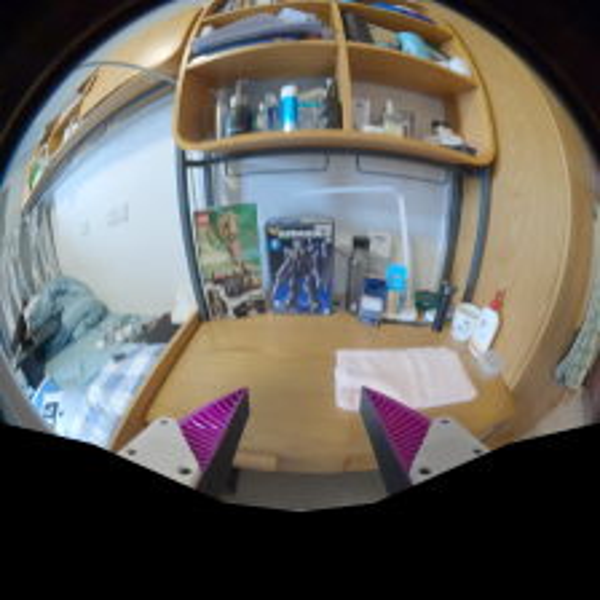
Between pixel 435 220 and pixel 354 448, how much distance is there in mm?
792

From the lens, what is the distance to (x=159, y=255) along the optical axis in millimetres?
898

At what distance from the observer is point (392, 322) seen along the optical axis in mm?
720

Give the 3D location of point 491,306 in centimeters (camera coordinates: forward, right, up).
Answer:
(47.2, 51.5, -2.0)

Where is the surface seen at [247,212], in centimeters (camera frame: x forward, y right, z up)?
(64.6, -15.5, 25.4)

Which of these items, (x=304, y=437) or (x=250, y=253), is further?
(x=250, y=253)

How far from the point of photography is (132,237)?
85.9 centimetres

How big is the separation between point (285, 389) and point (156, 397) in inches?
12.97

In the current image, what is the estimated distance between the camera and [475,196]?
54.9 cm

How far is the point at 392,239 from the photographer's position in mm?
791

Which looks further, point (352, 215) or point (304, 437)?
point (352, 215)

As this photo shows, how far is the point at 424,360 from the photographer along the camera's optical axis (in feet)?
1.819

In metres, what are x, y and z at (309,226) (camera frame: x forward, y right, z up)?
(0.617, 0.024, 0.198)

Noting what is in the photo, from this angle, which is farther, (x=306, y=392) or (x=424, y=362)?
(x=424, y=362)

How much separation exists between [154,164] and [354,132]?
80.1 centimetres

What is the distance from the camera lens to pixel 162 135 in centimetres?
63.2

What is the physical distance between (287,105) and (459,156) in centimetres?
44.0

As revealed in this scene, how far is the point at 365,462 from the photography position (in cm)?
37.4

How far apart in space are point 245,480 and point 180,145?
1.426 meters

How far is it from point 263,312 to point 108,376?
2.020 feet

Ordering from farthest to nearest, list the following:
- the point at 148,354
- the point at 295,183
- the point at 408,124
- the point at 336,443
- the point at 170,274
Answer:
1. the point at 170,274
2. the point at 295,183
3. the point at 148,354
4. the point at 408,124
5. the point at 336,443

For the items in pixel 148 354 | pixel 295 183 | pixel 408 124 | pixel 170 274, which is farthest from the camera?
pixel 170 274

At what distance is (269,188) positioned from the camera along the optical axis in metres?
0.746
